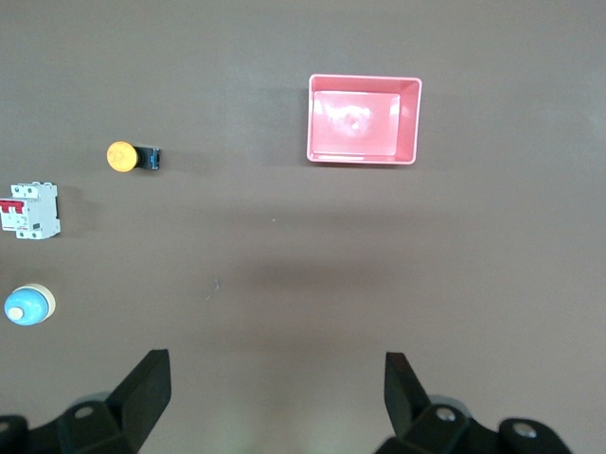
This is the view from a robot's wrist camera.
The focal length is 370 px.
For a person standing where the camera is and facing the same way, which hand, right or left, is farther from the yellow button @ (123, 156)? Format: JSON
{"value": "right"}
If the hand sits mid-frame, which side of it, right or left, has less room to spare because of the yellow button @ (123, 156)? Format: JSON
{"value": "left"}
